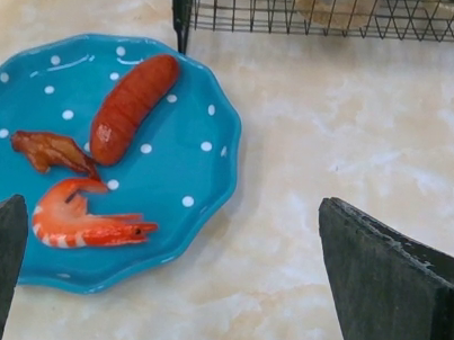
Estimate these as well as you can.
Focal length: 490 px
To centre the sausage, which direction would be counterproductive to pan, right or left? right
If this photo were mirrored left to right, would the sausage end up on the left half? no
If you faced the camera, which of your ears, right or left, would be nearer to the shrimp? right
Sliding the shrimp straight sideways out of the frame, which way is the longer trip, right or left? right
